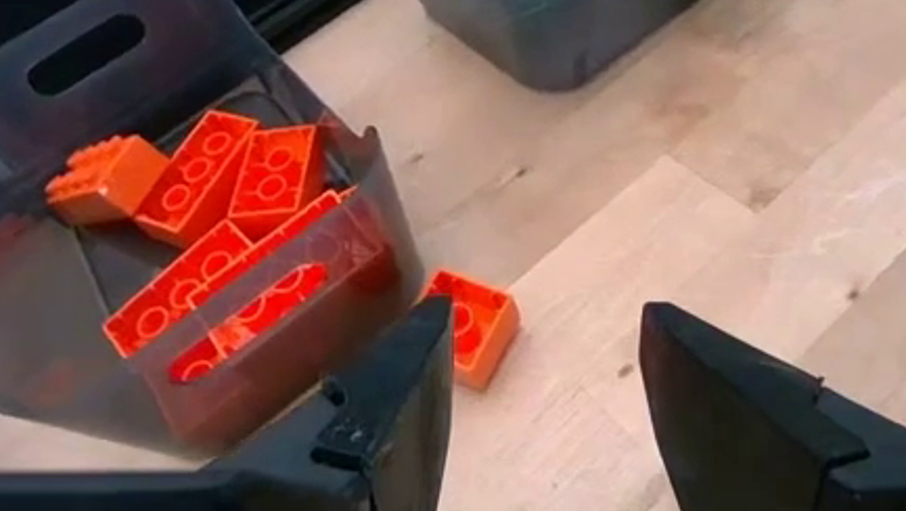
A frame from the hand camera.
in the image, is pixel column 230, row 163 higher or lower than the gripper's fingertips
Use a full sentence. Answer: Pixel column 230, row 163 is higher in the image.
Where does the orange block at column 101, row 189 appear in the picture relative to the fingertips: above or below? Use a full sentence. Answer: The orange block at column 101, row 189 appears above the fingertips in the picture.
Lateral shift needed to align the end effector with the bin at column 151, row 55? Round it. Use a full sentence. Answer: The lateral move that lines the hand up with the bin at column 151, row 55 is 0.17 m left.
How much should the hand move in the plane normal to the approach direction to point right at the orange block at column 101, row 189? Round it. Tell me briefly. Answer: The gripper should go 0.17 m left and 0.03 m down.
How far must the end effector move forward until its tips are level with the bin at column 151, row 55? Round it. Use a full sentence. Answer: Ignoring sideways offset, the bin at column 151, row 55 is ahead of the fingertips along the gripper's pointing direction by 0.24 m.
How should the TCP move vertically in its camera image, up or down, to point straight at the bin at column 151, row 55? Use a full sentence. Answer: Going by the hand-eye camera, the hand must shift toward the bin at column 151, row 55 up.
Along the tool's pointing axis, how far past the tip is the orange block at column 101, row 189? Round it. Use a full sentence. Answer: Depth-wise, along the approach, the orange block at column 101, row 189 lies in front of the fingers by 0.18 m.
